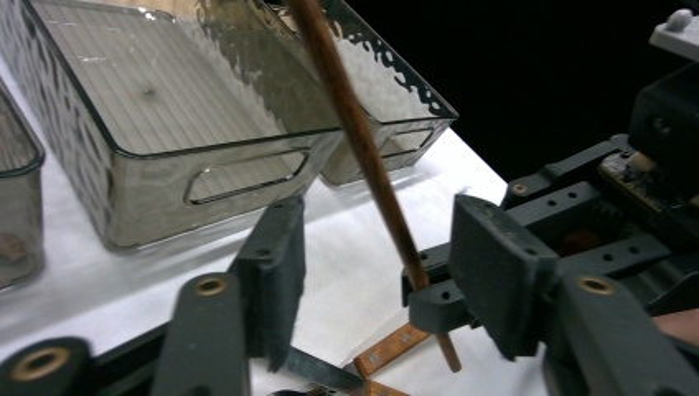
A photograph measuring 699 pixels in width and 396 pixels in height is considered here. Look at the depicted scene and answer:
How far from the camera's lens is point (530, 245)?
71 mm

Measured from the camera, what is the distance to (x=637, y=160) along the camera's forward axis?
0.487ft

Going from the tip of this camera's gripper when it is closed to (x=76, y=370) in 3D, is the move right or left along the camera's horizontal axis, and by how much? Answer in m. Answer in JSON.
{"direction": "left", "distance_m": 0.050}

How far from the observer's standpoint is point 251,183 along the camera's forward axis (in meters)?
0.269

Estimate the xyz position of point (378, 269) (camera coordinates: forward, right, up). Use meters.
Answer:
(0.283, 0.023, -0.056)

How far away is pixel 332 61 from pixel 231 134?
253mm

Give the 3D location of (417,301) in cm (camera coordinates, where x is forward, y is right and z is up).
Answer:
(12.1, 2.3, -3.5)

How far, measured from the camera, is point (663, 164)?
13.8 cm

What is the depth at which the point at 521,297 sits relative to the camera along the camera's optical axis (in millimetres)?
69

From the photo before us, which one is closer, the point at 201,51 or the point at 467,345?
the point at 467,345

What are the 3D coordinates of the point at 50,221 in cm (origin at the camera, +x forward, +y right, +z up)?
(18.6, -15.7, -1.2)

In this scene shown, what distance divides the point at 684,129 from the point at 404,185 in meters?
0.265

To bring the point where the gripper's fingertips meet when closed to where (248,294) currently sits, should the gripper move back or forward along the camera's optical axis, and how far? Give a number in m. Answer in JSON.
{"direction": "back", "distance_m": 0.041}

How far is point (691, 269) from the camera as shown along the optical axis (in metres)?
0.118

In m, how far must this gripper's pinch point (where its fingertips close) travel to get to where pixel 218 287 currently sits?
0.058

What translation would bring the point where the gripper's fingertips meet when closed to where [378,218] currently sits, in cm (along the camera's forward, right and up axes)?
(21.0, 1.7, -1.1)

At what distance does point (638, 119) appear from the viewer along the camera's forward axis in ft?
0.458

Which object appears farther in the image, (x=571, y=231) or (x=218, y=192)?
(x=218, y=192)

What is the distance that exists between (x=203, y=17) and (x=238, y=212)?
250mm

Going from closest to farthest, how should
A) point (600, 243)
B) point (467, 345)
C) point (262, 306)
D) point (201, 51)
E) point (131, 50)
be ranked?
point (262, 306) < point (600, 243) < point (467, 345) < point (131, 50) < point (201, 51)

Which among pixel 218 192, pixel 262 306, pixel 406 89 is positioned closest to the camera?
pixel 262 306

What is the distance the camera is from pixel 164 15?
361 millimetres

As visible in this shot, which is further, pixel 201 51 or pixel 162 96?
pixel 201 51

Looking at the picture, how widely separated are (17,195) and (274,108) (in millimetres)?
213

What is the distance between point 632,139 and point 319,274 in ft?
0.623

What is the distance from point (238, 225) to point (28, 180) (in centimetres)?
12.7

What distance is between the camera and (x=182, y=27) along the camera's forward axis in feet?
1.203
